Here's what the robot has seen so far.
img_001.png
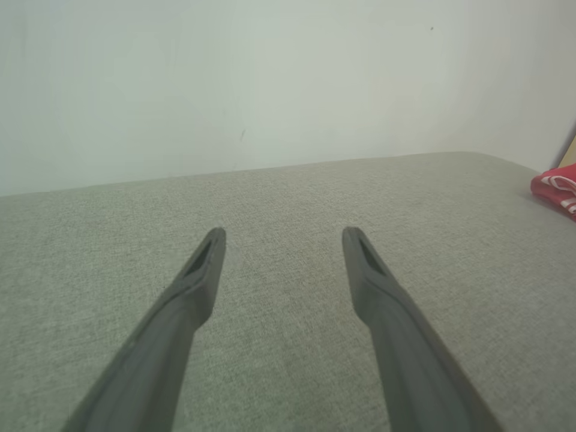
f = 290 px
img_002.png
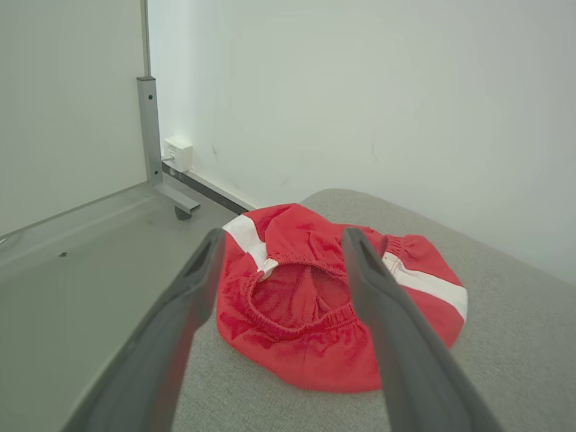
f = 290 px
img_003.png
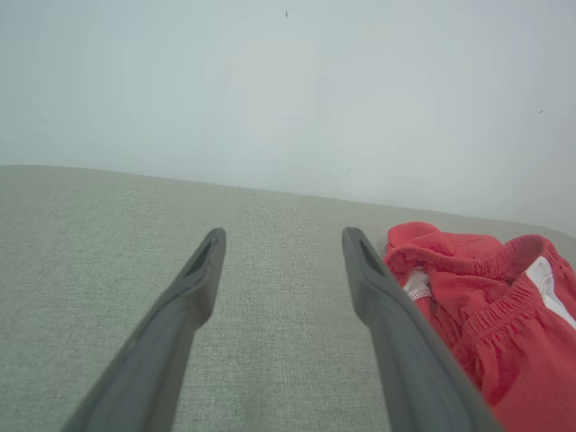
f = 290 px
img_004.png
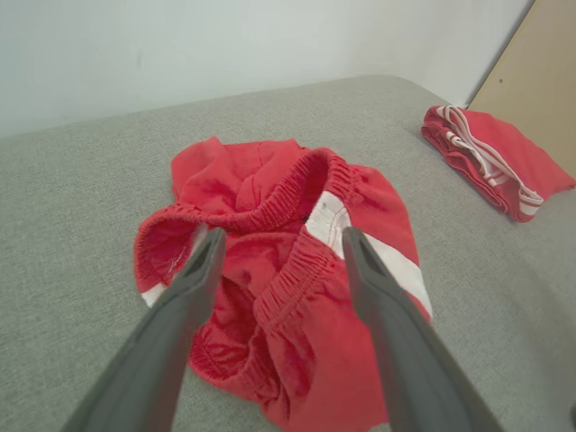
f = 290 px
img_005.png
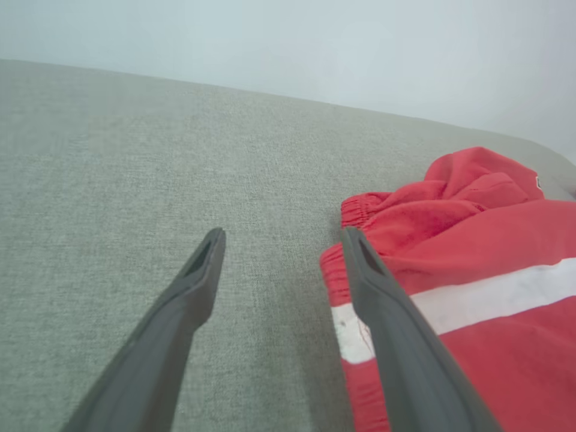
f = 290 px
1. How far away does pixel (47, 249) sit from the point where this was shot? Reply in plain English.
The distance between the camera and pixel (47, 249) comes out to 6 in.
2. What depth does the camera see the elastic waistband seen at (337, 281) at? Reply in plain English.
The distance between the camera and the elastic waistband seen at (337, 281) comes out to 5 in.
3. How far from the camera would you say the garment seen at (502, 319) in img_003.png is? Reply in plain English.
Relative to the camera, the garment seen at (502, 319) in img_003.png sits at a depth of 7 in.
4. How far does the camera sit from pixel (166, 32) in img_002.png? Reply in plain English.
Pixel (166, 32) in img_002.png has a depth from the camera of 33 in.
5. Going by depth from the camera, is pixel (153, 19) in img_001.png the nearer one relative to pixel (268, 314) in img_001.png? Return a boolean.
false
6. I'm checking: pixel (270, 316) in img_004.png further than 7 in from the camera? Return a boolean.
false
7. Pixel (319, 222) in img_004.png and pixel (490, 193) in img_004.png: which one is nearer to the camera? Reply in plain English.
Of pixel (319, 222) in img_004.png and pixel (490, 193) in img_004.png, nearest the camera position is pixel (319, 222) in img_004.png.
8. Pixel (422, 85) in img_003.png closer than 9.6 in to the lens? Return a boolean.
false
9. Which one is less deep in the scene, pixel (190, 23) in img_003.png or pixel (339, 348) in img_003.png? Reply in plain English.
Between pixel (190, 23) in img_003.png and pixel (339, 348) in img_003.png, the one closer to the camera is pixel (339, 348) in img_003.png.
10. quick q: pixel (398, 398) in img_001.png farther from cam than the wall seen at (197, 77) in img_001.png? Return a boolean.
false
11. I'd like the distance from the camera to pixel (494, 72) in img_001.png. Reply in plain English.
The z-distance from the camera to pixel (494, 72) in img_001.png is 28 in.
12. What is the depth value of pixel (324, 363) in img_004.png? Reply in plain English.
The depth of pixel (324, 363) in img_004.png is 5 in.
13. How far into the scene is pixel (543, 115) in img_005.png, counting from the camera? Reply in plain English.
The camera is separated from pixel (543, 115) in img_005.png by 28 in.
